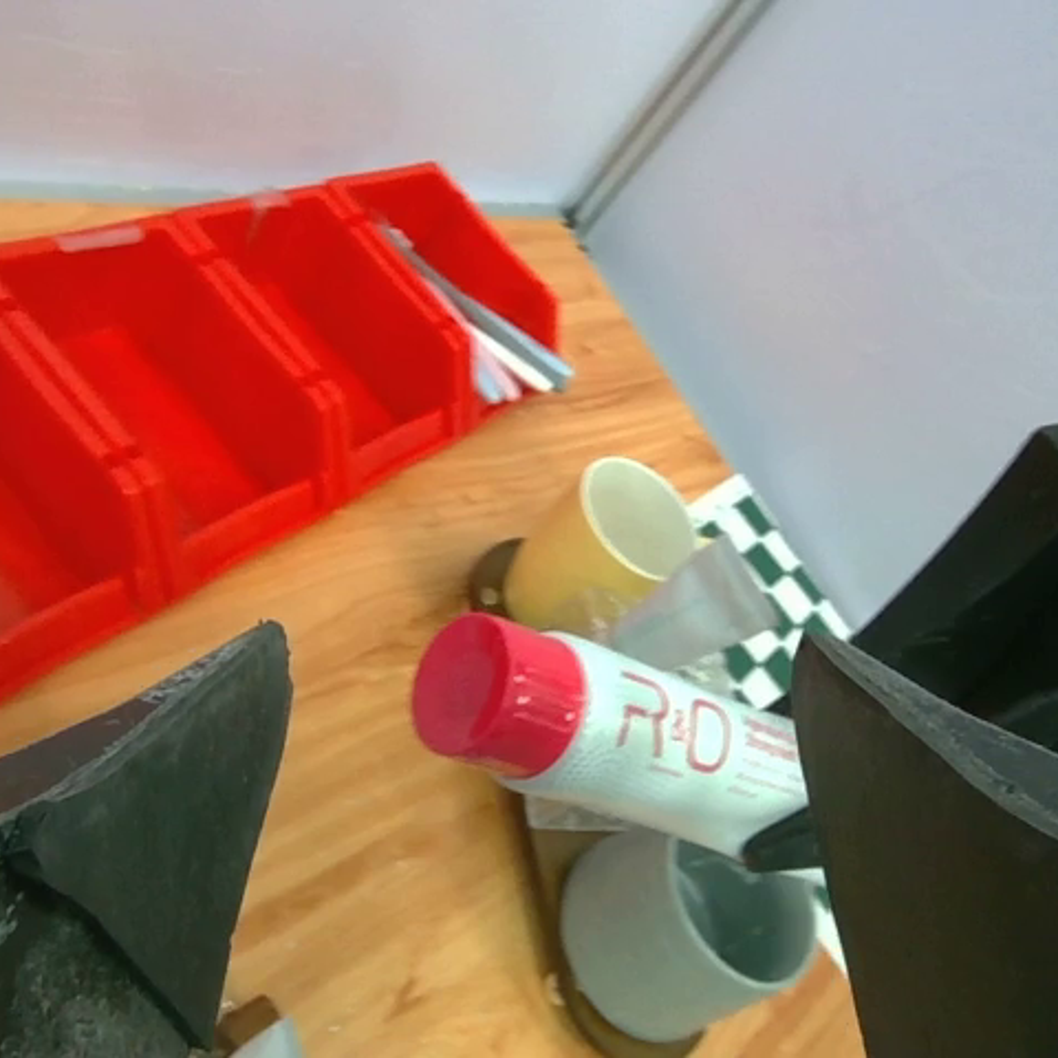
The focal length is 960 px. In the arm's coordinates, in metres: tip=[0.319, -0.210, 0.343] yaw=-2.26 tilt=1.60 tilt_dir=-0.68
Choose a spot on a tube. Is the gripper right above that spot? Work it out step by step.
Tube: at (591, 728)
Where the gripper would land: (463, 718)
Offset right in the picture ≈ 0.024 m
Offset up in the picture ≈ 0.003 m
Picture right, in the arm's axes = (cos(yaw), sin(yaw)) = (cos(-2.26), sin(-2.26)) = (-0.636, -0.772)
Picture up, in the arm's axes = (-sin(yaw), cos(yaw)) = (0.772, -0.636)
Move = offset right × picture right + offset up × picture up = 0.024 × (-0.636, -0.772) + 0.003 × (0.772, -0.636) = (-0.013, -0.020) m
Target = tip + move = (0.319, -0.210) + (-0.013, -0.020) = (0.306, -0.230) m
Length of the move = √((-0.013)² + (-0.020)²) = 0.024 m
Lined up (within 0.02 m)? 0.024 ≥ 0.02, so no
